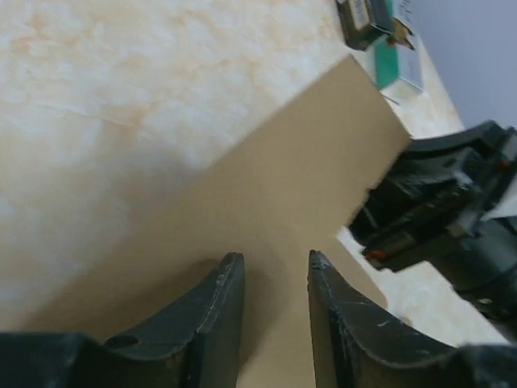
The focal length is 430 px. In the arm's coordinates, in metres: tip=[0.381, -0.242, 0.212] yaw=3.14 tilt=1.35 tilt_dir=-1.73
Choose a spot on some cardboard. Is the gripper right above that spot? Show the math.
Cardboard: pixel (274, 201)
Going straight down, the gripper lands at: (260, 269)
Error right in the picture ≈ 0.005 m
Error up in the picture ≈ 0.029 m
Picture right, in the arm's axes = (cos(yaw), sin(yaw)) = (cos(3.14), sin(3.14)) = (-1.000, 0.002)
Picture up, in the arm's axes = (-sin(yaw), cos(yaw)) = (-0.002, -1.000)
Move = error right × picture right + error up × picture up = 0.005 × (-1.000, 0.002) + 0.029 × (-0.002, -1.000) = (-0.005, -0.029) m
Goal = tip + move = (0.381, -0.242) + (-0.005, -0.029) = (0.376, -0.271) m
Length of the move = √((-0.005)² + (-0.029)²) = 0.029 m
Lined up (within 0.02 m)? 0.029 ≥ 0.02, so no
